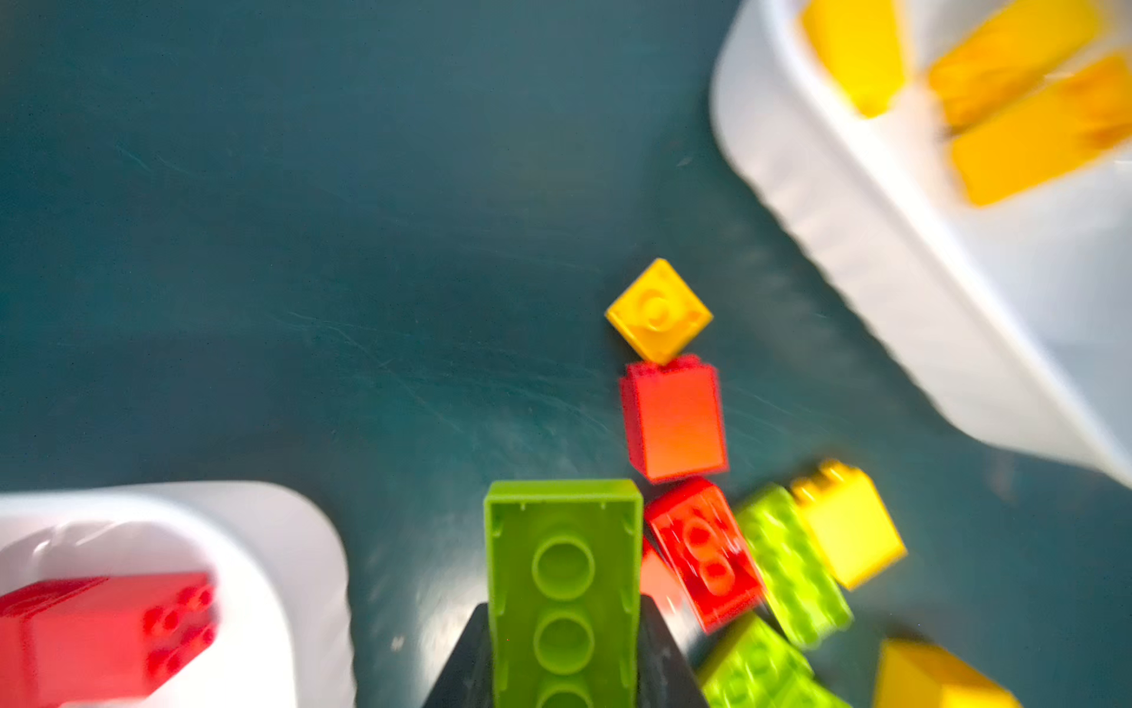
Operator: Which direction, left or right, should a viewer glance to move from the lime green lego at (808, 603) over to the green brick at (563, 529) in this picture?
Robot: left
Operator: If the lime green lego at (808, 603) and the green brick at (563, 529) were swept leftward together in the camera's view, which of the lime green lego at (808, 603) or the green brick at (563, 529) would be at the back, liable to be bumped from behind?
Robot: the lime green lego
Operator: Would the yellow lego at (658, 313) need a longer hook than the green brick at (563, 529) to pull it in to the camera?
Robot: yes
